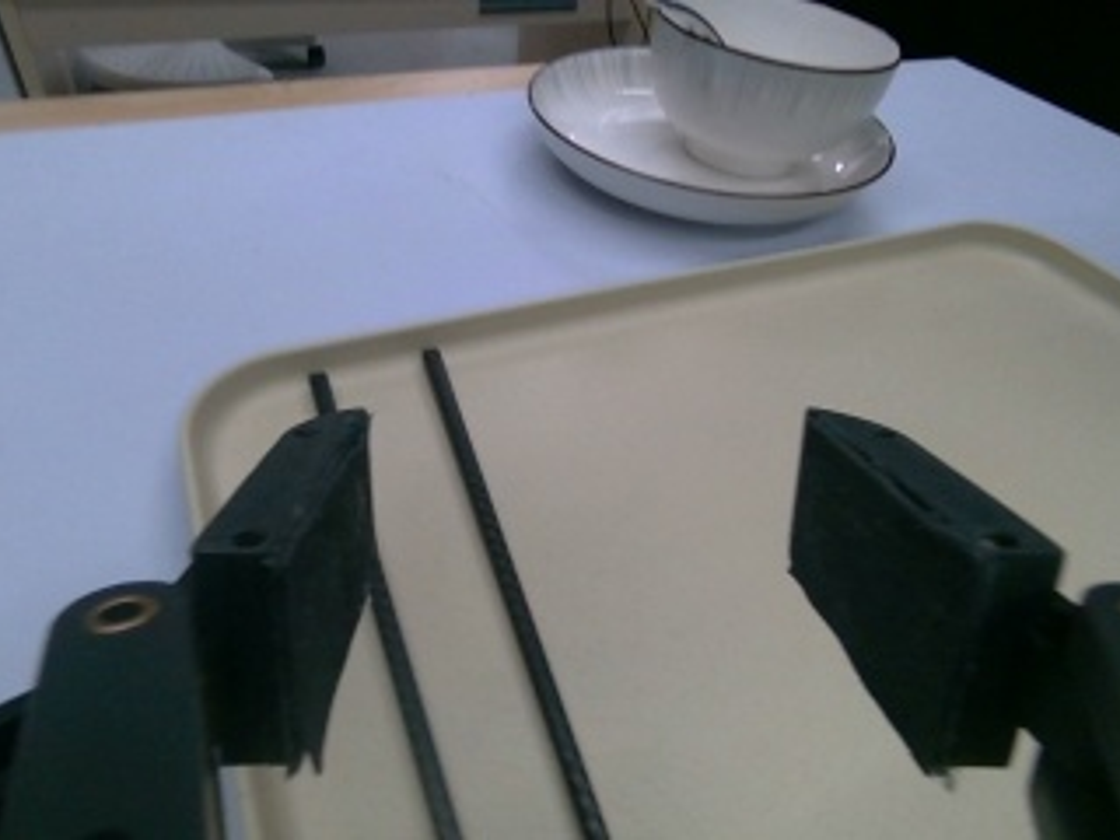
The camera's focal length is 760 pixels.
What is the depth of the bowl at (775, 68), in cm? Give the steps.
Physical size ≈ 10.0 cm
Edge pixels: (656, 89), (887, 89)
Apparent size = 887 - 656 = 231 px
Depth = focal length · physical size / apparent size = 760 · 10.0 / 231 = 32.9 cm
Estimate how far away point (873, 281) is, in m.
0.33
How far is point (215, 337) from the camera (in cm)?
26.9
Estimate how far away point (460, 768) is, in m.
0.17
